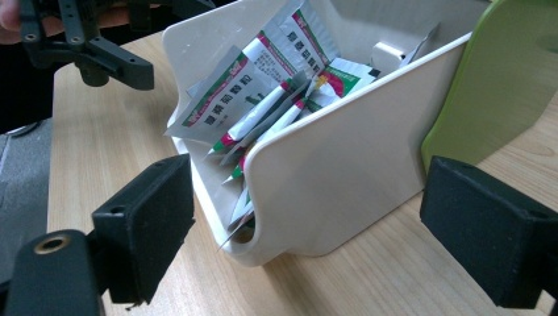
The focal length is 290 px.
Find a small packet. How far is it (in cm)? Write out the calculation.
Position in the image: (237, 86)
Opposite edges: (190, 138), (254, 66)
Size in pixels = sqrt((254 - 190)^2 + (138 - 66)^2) = 96 px
Physical size ≈ 6.4 cm
Depth = focal length * physical size / size in pixels = 290 * 6.4 / 96 = 19.3 cm
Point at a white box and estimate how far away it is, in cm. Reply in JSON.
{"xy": [336, 171], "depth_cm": 12.2}
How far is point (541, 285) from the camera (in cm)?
6.3
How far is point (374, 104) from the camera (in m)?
0.107
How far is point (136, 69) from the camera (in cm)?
18.1
